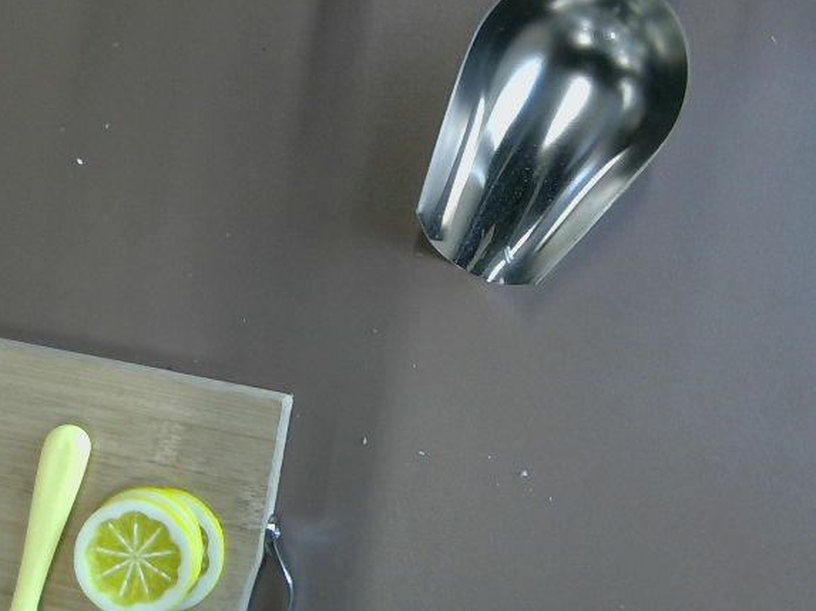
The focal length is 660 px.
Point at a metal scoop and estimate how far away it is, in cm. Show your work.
Position in the image: (570, 90)
Endpoints: (467, 53), (664, 138)
Size in pixels = sqrt((664 - 467)^2 + (138 - 53)^2) = 215 px
True size: about 9.5 cm
Depth = focal length * true size / size in pixels = 660 * 9.5 / 215 = 29.2 cm
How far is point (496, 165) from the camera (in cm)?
30.7
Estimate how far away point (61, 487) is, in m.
0.314
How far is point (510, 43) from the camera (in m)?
0.294
